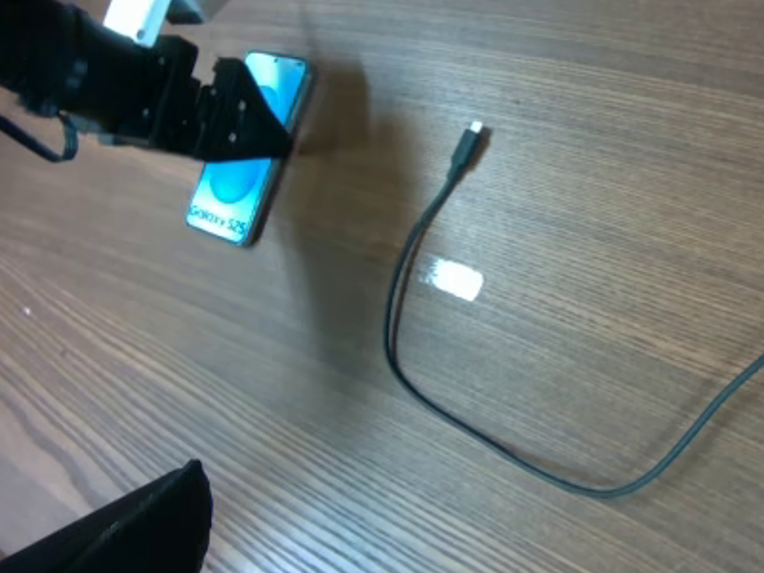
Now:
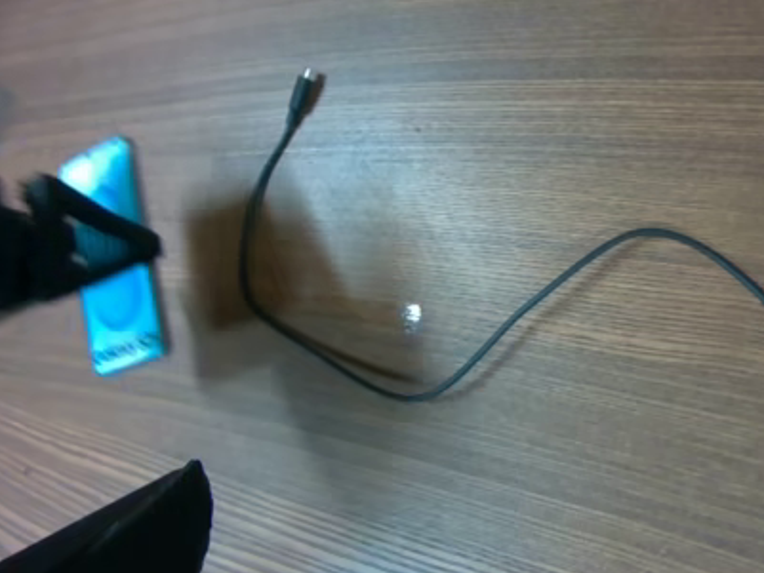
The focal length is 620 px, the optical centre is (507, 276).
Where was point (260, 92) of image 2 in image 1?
[364, 33]
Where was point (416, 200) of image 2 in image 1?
[500, 171]
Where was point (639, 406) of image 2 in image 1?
[684, 420]
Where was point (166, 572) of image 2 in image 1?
on the gripper
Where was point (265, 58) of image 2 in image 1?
[377, 0]
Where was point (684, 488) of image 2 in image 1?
[714, 510]
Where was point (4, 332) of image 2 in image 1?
[67, 214]
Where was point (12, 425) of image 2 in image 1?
[58, 305]
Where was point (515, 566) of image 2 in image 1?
[526, 548]
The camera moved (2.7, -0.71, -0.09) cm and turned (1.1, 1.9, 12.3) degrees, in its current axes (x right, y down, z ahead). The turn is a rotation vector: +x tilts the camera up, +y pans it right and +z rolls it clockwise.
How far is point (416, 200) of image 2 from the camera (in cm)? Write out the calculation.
In image 1: (500, 171)
Lens distortion: small
With the camera's turn undone = (500, 171) rotated by (-1.1, -1.9, -12.3) degrees = (459, 189)
Disparity in x = 459 - 416 = 43 px
Pixels from centre = 459 - 507 = -48 px
Depth = (focal length * move right - pixels from centre * move ahead) / disparity = (620 * 2.7 - (-48) * (-0.09)) / 43 = (1674 - 4.32) / 43 = 1669.68 / 43 = 38.8 cm
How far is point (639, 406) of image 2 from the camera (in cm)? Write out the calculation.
In image 1: (684, 420)
Lens distortion: small
With the camera's turn undone = (684, 420) rotated by (-1.1, -1.9, -12.3) degrees = (690, 392)
Disparity in x = 690 - 639 = 51 px
Pixels from centre = 690 - 507 = 183 px
Depth = (focal length * move right - pixels from centre * move ahead) / disparity = (620 * 2.7 - 183 * (-0.09)) / 51 = (1674 - (-16.47)) / 51 = 1690.47 / 51 = 33.1 cm
